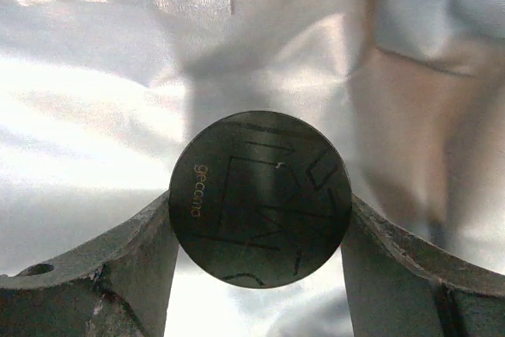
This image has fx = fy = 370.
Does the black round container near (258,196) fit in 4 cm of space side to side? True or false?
false

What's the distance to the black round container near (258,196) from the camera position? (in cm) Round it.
approximately 12 cm

